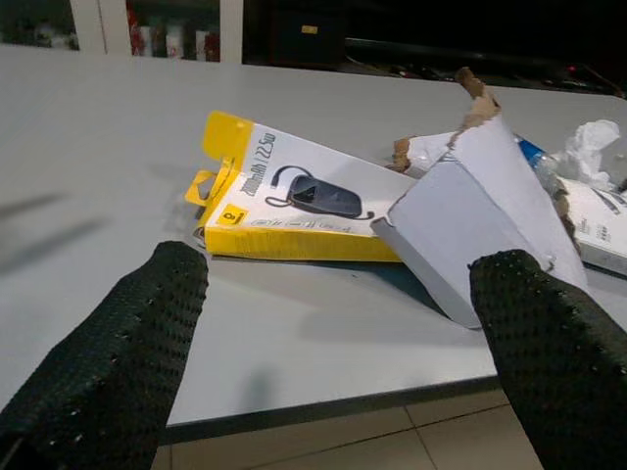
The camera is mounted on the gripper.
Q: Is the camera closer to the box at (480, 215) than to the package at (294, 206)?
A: Yes.
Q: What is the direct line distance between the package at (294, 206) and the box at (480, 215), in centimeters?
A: Looks like 12.7 cm.
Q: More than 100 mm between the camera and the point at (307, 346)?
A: Yes.
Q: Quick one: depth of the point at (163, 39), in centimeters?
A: 109.9 cm from the camera.
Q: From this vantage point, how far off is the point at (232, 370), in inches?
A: The depth is 7.6 in.
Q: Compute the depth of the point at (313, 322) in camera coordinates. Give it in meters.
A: The camera is 0.225 m from the point at (313, 322).
